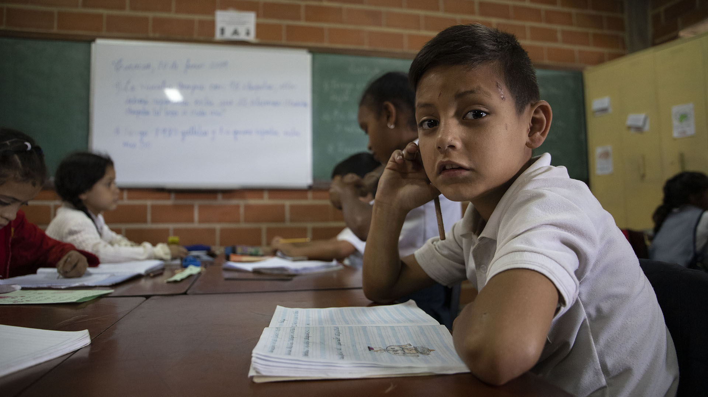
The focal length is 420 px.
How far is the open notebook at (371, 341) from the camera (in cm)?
53.1
